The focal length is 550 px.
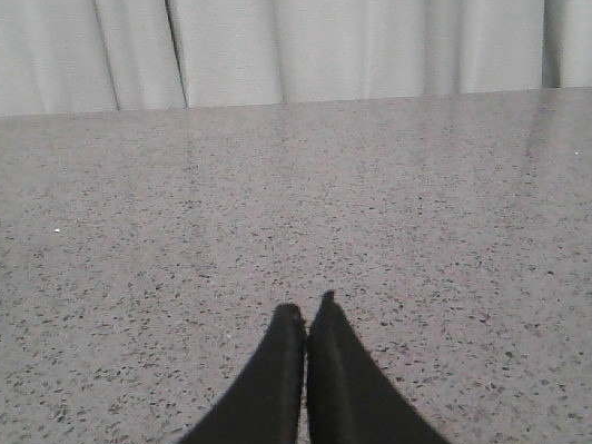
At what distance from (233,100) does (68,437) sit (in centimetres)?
43.8

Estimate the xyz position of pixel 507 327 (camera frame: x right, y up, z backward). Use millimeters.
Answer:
(95, -47, -248)

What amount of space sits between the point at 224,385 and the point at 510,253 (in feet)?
0.57

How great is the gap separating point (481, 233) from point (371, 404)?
265mm

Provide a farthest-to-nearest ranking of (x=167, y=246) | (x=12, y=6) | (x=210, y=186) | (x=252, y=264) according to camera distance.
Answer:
(x=12, y=6)
(x=210, y=186)
(x=167, y=246)
(x=252, y=264)

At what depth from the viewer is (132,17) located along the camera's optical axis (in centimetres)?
54.2

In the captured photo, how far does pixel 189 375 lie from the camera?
0.757 ft

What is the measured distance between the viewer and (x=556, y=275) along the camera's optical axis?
0.28m

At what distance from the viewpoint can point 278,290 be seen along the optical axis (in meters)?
0.28

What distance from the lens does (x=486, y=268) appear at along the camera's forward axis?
290 mm

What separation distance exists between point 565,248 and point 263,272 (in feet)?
0.55

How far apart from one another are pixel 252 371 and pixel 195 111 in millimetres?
519

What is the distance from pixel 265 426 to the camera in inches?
2.87

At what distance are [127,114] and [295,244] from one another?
33.6 centimetres

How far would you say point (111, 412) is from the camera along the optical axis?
0.22 m

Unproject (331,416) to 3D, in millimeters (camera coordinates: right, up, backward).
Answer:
(5, -27, -78)

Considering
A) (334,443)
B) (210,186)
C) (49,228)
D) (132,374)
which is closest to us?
(334,443)

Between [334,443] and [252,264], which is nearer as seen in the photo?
[334,443]

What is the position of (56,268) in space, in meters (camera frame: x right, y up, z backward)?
(-0.132, -0.025, -0.310)

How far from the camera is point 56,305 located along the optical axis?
0.916 ft

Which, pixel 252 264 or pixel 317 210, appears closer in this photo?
pixel 252 264

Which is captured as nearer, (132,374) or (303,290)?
(132,374)

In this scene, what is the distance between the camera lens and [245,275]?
294 mm
